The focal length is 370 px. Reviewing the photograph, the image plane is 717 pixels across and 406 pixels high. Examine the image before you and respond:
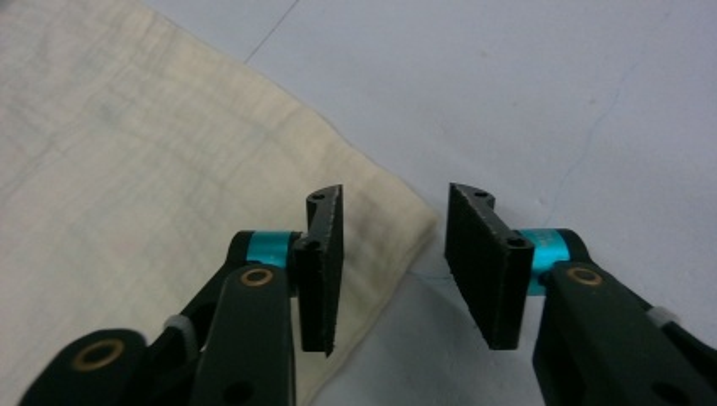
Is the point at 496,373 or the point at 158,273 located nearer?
the point at 496,373

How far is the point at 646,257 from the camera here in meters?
0.099

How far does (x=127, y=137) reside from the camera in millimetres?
151

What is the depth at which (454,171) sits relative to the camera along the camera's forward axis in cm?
11.8

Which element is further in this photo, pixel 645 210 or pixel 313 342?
pixel 645 210

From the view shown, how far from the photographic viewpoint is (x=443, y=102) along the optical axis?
0.128 meters

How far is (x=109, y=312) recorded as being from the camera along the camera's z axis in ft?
0.409

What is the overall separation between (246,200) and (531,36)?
11.7 cm

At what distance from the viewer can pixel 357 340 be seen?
4.16 inches

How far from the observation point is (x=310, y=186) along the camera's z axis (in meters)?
0.126

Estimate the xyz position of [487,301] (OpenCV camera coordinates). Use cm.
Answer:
(2.6, 2.0, 7.4)

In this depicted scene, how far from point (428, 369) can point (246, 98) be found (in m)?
0.117

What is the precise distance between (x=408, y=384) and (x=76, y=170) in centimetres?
15.3

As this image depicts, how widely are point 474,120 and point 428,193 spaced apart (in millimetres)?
30

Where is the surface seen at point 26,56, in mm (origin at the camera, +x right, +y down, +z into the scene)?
(-164, -73, 180)

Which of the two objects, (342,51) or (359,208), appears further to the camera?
(342,51)

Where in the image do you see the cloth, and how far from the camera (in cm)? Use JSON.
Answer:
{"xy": [154, 170], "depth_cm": 14.2}

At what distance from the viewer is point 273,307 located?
60 millimetres
